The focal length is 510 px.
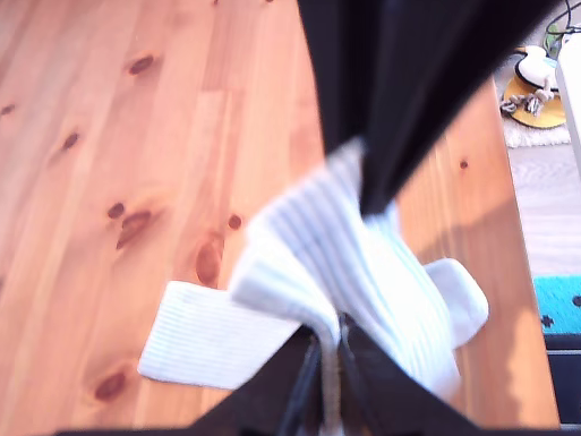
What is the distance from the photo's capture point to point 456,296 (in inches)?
12.58

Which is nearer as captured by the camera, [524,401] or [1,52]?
[524,401]

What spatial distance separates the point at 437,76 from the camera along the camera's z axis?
0.11 metres

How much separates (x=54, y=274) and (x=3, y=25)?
369 mm

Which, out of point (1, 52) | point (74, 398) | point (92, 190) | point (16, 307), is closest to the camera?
point (74, 398)

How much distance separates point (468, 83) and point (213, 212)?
1.067 ft

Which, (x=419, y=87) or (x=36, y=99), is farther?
(x=36, y=99)

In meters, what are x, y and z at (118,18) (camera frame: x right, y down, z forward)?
(-0.193, -0.224, 0.587)

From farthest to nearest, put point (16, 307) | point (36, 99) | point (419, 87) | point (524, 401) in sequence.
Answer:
point (36, 99)
point (16, 307)
point (524, 401)
point (419, 87)

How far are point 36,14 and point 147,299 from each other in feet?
1.39

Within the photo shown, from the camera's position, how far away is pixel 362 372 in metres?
0.10

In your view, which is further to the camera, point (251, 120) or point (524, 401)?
point (251, 120)

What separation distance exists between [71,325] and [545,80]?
1212 mm

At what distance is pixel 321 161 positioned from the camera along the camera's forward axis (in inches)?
16.96

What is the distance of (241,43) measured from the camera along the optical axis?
0.53 meters

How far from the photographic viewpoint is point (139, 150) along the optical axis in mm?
478

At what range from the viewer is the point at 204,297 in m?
0.38

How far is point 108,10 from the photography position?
59.9 centimetres

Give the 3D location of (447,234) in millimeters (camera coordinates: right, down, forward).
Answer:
(116, 13, 373)

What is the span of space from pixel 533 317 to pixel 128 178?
346 mm

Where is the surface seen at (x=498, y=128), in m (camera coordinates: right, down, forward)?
(0.170, -0.073, 0.412)

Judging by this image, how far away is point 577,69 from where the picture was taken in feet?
1.36

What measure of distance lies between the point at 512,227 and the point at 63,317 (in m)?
0.34
